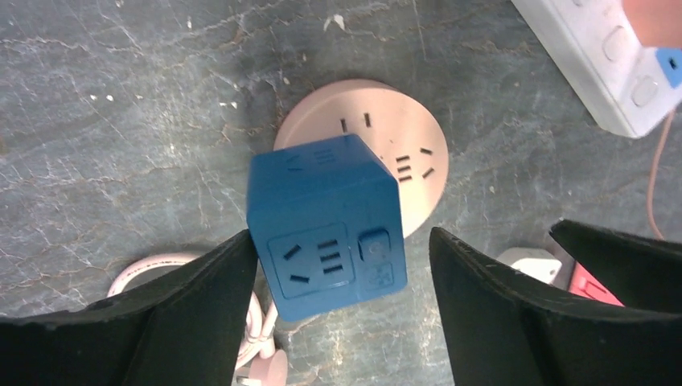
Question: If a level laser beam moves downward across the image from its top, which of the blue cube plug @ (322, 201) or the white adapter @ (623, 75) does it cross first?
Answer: The white adapter.

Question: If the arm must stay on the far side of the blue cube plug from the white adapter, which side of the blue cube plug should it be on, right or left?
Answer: Left.

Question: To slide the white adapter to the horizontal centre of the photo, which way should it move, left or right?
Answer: Left.

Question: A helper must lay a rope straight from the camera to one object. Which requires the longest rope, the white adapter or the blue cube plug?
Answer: The white adapter.

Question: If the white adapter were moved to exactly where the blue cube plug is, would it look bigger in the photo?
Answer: Yes.

